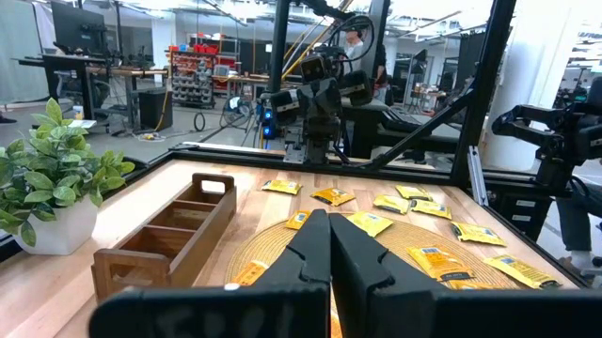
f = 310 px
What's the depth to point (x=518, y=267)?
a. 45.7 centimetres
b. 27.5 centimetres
a

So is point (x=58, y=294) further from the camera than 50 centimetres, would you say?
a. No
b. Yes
a

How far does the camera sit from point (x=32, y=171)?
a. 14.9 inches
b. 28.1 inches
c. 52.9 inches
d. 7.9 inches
a

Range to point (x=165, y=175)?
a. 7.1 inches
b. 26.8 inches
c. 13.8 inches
b

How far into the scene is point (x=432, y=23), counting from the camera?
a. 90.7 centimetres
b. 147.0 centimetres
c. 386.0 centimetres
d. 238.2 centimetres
c

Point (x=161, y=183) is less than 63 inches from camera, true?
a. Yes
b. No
a

